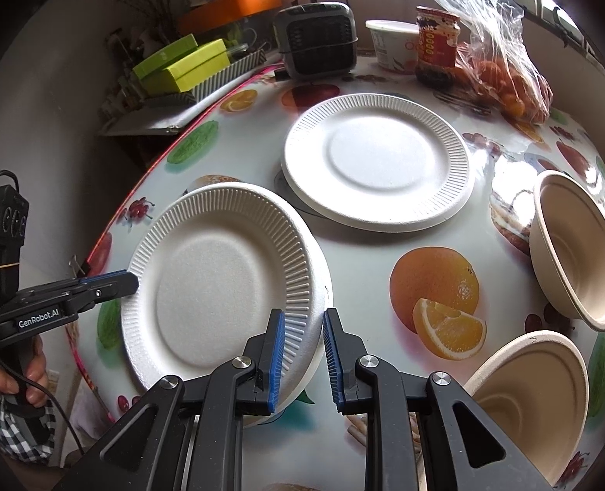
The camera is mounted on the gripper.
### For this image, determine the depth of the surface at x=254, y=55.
~0.422 metres

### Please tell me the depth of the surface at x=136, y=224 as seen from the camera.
~0.235 metres

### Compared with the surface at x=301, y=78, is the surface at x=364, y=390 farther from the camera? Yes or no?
no

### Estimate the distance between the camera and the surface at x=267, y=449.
~0.107 metres

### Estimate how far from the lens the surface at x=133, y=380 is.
~0.142 metres

